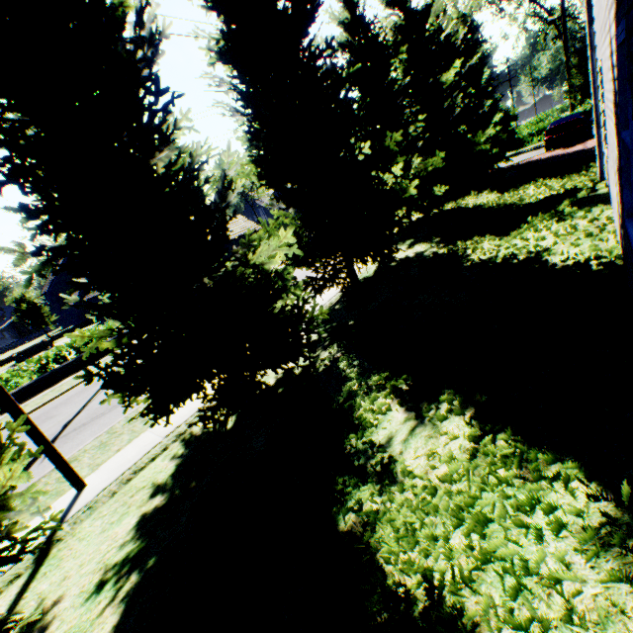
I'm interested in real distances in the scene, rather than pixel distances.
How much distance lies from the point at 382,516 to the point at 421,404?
5.03 feet

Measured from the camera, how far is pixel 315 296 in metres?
10.3

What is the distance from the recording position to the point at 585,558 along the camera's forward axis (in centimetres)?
169

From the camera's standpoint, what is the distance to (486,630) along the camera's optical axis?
5.47 ft

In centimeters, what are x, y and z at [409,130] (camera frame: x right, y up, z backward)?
(387, 772, -1310)

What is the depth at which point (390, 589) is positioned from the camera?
2.04 meters

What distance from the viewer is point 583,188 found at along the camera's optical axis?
8.03 metres

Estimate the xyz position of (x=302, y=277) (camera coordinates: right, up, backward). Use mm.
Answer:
(-865, 2357, -19094)

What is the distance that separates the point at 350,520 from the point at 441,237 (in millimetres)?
9713

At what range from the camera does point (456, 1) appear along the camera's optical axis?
22016mm

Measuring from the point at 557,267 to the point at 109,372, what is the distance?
24.1 ft

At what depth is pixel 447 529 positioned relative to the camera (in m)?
2.19

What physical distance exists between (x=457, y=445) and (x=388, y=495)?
78cm

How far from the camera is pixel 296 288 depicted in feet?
22.4

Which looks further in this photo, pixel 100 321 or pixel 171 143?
pixel 100 321

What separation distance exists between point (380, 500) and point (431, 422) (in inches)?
36.0

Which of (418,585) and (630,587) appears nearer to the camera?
(630,587)

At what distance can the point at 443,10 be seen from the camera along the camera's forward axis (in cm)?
1825

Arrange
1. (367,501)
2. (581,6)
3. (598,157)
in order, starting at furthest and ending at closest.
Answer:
(581,6)
(598,157)
(367,501)

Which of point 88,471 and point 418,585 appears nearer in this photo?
point 418,585

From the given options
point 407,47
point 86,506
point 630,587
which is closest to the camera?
point 630,587

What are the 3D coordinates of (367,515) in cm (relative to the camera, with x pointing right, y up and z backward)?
(47, -182, -289)

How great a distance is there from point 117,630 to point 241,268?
5.57m
